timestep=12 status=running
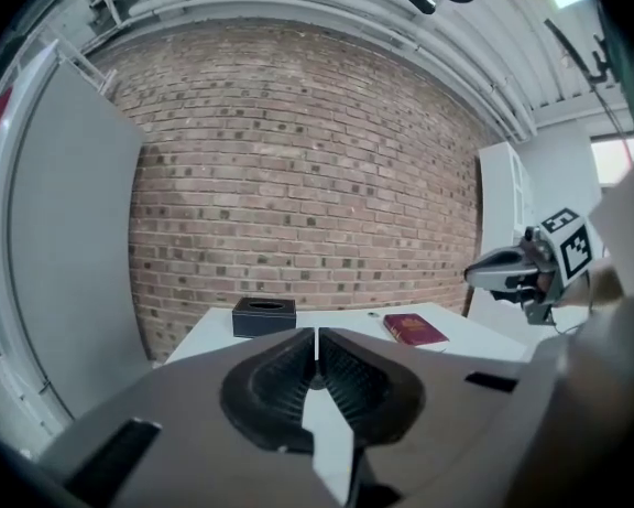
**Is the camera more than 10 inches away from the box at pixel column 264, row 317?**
yes

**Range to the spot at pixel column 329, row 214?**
28.2 inches

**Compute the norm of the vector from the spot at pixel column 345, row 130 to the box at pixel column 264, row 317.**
34.2 inches

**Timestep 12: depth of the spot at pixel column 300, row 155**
25.5 inches

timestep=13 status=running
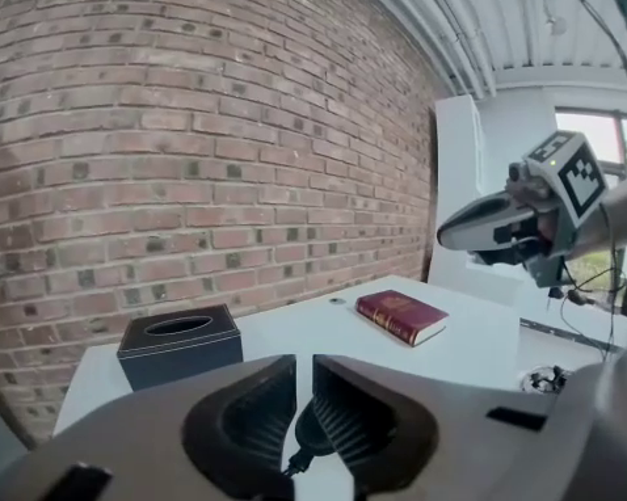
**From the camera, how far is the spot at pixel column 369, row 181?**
32.3 inches

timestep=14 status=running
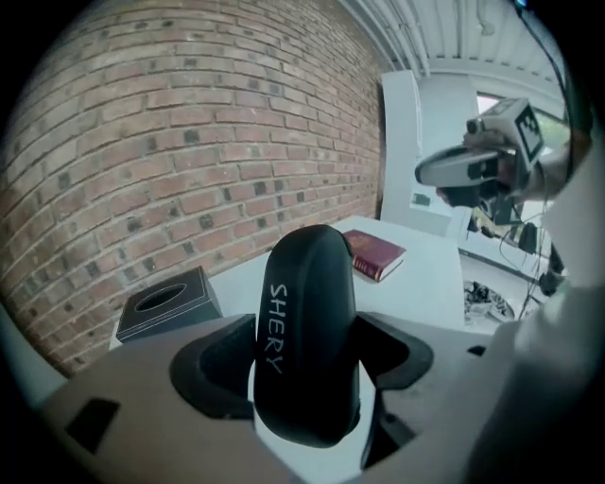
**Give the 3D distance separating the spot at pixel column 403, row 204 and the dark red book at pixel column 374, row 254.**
38.4 inches

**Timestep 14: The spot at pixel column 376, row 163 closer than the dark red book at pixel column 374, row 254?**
no

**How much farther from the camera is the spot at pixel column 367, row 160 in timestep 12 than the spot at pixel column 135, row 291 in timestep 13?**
14.4 inches

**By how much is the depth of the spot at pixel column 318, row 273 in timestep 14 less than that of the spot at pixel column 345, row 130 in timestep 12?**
22.5 inches

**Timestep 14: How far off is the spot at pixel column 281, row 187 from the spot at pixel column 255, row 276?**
13.0 inches

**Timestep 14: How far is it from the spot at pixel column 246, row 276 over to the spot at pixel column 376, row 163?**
50.3 inches

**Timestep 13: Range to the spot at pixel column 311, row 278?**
27.5 inches

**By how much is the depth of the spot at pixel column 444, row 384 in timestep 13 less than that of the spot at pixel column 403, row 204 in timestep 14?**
38.4 inches

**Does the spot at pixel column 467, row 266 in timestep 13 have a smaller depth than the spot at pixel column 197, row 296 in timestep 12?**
no

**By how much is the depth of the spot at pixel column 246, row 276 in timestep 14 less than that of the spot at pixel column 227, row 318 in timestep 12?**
6.8 inches

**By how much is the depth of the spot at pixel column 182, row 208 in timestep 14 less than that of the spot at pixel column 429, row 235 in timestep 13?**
42.2 inches

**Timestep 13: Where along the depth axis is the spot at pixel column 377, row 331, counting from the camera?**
18.9 inches

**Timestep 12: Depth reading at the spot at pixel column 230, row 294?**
26.0 inches

